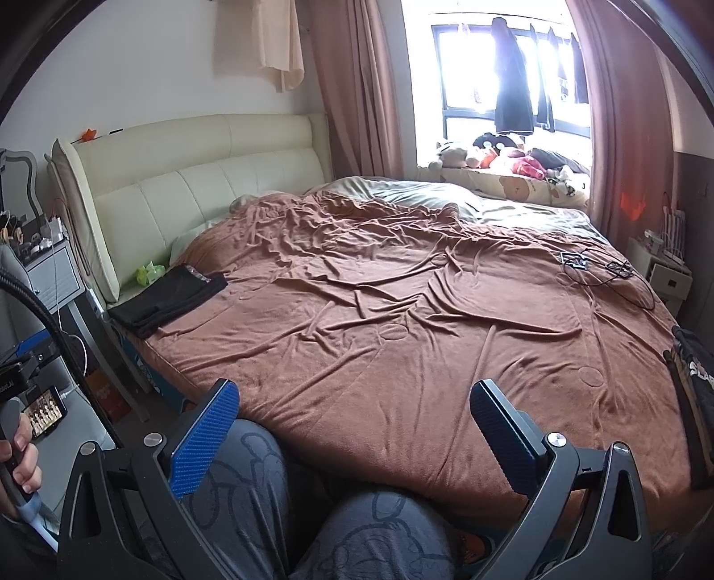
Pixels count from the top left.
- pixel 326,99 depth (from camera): 5ft
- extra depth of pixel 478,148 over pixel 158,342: 3ft
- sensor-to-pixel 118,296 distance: 2ft
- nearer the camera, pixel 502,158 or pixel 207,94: pixel 207,94
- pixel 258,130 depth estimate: 4ft
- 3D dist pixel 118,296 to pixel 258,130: 4ft
